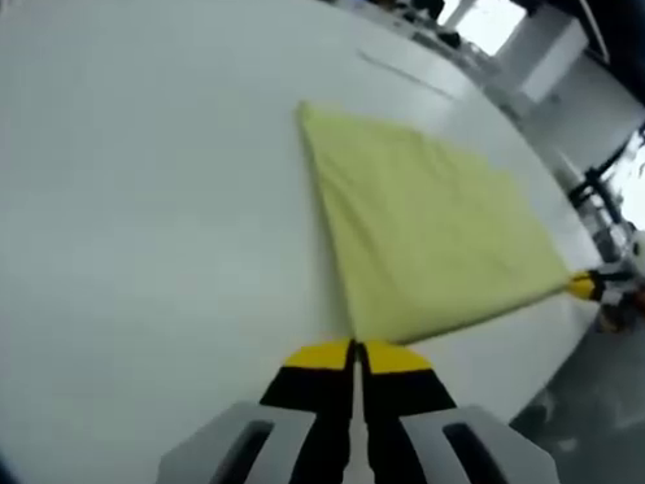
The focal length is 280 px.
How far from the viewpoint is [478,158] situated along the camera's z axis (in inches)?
13.85

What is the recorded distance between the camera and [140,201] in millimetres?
135

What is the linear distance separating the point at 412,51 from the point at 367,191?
818mm

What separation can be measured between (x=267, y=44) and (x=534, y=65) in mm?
4479

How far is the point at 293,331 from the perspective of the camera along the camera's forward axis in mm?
135

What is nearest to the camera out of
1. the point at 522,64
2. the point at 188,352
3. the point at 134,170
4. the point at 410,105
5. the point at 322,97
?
the point at 188,352

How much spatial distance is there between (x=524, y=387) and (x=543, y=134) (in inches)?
215.72

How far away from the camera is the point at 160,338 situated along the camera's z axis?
106 millimetres

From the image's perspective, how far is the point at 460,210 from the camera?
0.793ft

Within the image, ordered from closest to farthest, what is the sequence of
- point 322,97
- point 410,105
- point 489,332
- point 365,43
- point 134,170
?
point 134,170, point 489,332, point 322,97, point 410,105, point 365,43

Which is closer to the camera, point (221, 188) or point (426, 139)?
point (221, 188)

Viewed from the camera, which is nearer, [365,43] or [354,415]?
[354,415]

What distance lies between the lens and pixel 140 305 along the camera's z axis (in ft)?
0.358

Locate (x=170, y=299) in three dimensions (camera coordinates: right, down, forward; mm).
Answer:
(-74, 28, 118)

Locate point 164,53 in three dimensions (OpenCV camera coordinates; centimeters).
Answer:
(-18.6, -20.2, 21.6)

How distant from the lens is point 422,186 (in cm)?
23.7

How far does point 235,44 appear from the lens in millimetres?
278

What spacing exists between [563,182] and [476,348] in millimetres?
2375

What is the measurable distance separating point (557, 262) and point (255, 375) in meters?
0.413

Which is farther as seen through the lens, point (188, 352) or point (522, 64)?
point (522, 64)

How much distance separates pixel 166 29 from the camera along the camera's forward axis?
248 mm

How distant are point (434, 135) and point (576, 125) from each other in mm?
5201

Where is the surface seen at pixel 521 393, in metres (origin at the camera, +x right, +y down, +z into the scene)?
(0.158, 0.132, 0.159)
